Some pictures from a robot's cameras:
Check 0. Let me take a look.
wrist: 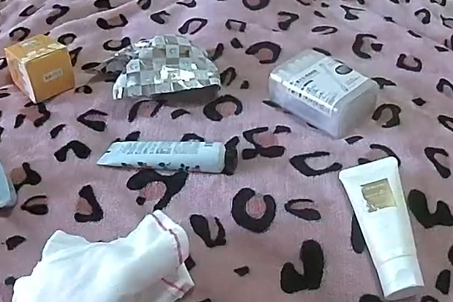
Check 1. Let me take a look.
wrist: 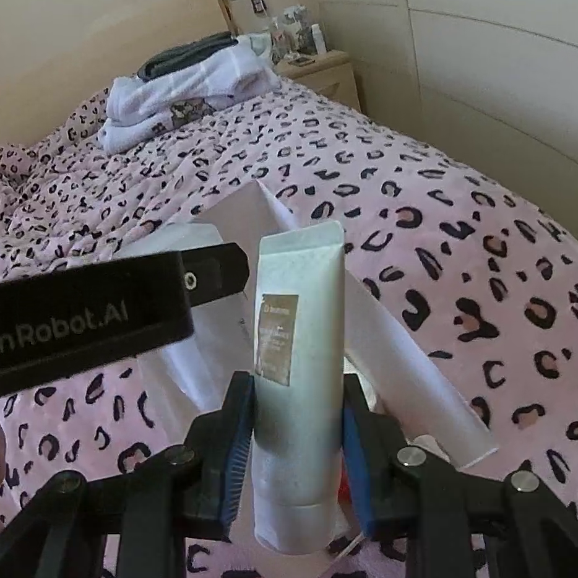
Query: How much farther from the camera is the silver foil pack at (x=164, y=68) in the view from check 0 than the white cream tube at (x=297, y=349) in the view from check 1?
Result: 11.2 inches
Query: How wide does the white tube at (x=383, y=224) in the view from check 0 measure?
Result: 1.4 inches
